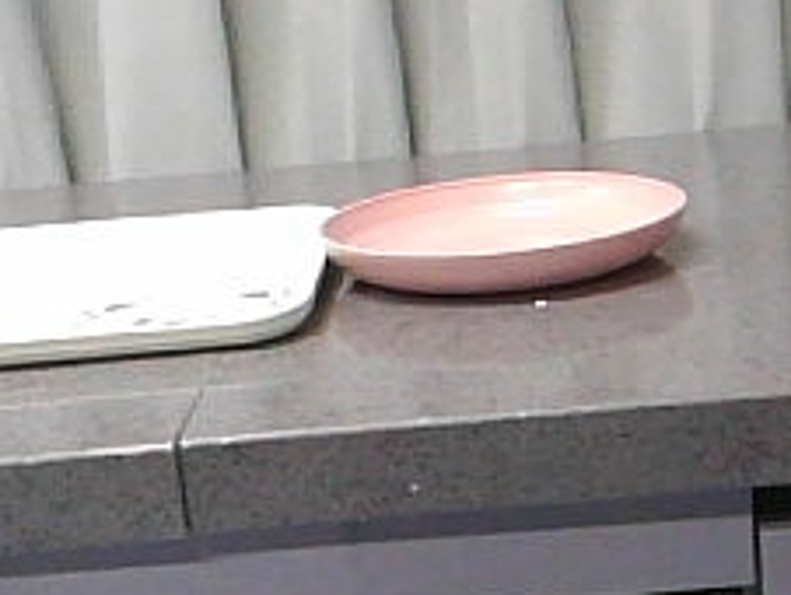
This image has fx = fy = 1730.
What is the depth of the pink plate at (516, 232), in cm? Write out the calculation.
Physical span ≈ 17.9 cm
Edge pixels: (331, 249), (680, 217)
Span in pixels = √((680 − 331)² + (249 − 217)²) = 350 px
Distance = focal length × physical span / span in pixels = 1730 × 17.9 / 350 = 88.5 cm
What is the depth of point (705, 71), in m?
1.273
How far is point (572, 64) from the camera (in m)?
1.282
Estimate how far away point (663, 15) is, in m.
1.268
